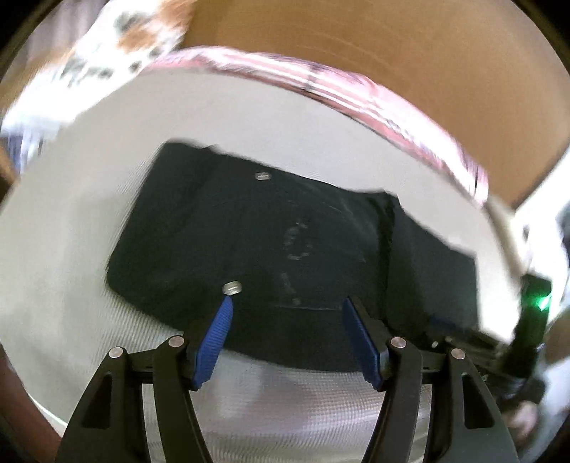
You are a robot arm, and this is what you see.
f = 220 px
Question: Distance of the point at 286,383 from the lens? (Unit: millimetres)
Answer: It's roughly 145 millimetres from the lens.

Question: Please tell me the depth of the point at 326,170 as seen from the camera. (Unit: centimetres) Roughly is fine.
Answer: Somewhere near 30 centimetres.

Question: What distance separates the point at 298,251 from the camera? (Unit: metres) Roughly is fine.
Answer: Estimated at 0.20 metres.

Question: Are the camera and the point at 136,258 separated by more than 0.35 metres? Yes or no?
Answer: No.

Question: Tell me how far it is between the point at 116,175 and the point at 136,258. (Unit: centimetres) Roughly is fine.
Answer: approx 12 centimetres

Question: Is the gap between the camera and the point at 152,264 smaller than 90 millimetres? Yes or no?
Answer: No.

